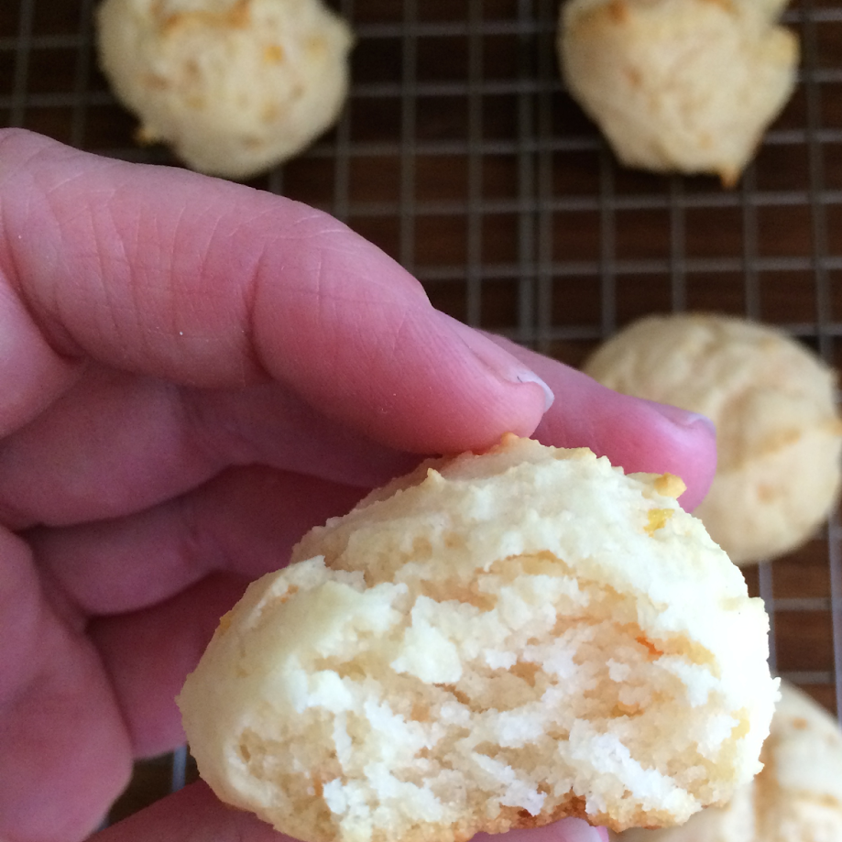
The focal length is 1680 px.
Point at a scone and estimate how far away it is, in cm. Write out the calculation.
Location: (487, 660)
Endpoints: (183, 708), (764, 616)
Apparent size = sqrt((764 - 183)^2 + (708 - 616)^2) = 588 px
Real size ≈ 4.3 cm
Depth = focal length * real size / apparent size = 1680 * 4.3 / 588 = 12.3 cm
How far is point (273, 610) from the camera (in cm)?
12.3
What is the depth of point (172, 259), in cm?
14.5
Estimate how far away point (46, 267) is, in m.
0.14
